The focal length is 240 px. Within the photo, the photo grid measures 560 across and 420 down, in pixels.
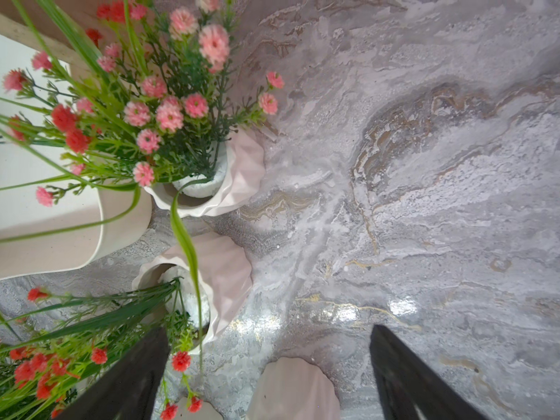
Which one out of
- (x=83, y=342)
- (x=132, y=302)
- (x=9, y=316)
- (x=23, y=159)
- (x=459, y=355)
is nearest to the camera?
(x=83, y=342)

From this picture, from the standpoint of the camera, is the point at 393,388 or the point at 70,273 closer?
the point at 393,388

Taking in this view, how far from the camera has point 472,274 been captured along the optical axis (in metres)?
0.219

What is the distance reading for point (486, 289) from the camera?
21.8 centimetres

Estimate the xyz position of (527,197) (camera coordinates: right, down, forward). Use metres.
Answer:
(0.200, -0.010, 0.204)

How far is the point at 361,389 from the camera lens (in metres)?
0.252

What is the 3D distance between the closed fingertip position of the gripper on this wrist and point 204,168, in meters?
0.107

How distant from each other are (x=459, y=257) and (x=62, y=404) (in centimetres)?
33.1

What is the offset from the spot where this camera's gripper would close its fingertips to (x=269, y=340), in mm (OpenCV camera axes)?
(-7, 88, 172)

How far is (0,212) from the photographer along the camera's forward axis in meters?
0.332

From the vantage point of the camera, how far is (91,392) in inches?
2.40

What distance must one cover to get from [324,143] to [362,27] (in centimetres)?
9.8

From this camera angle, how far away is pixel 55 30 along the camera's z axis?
128mm

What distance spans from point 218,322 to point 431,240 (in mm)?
199

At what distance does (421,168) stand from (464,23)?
0.110 metres

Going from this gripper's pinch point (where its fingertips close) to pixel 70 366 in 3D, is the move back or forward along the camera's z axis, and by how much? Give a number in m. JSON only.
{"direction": "forward", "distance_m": 0.034}

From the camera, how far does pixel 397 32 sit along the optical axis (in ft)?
0.683

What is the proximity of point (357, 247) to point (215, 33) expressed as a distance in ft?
0.676

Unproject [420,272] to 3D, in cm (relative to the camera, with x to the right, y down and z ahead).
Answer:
(12.9, 5.4, 22.7)

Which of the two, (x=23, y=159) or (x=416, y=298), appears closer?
(x=416, y=298)

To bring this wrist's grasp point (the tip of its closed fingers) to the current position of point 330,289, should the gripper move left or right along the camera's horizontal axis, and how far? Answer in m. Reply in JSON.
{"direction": "right", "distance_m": 0.056}

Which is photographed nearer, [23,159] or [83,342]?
[83,342]

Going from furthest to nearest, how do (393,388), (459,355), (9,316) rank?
(9,316)
(459,355)
(393,388)

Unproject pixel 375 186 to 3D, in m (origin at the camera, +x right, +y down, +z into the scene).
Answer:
(0.088, -0.020, 0.226)

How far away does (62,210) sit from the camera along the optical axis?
30.7cm

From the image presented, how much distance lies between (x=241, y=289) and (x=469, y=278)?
0.673ft

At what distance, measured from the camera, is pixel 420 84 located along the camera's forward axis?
209 millimetres
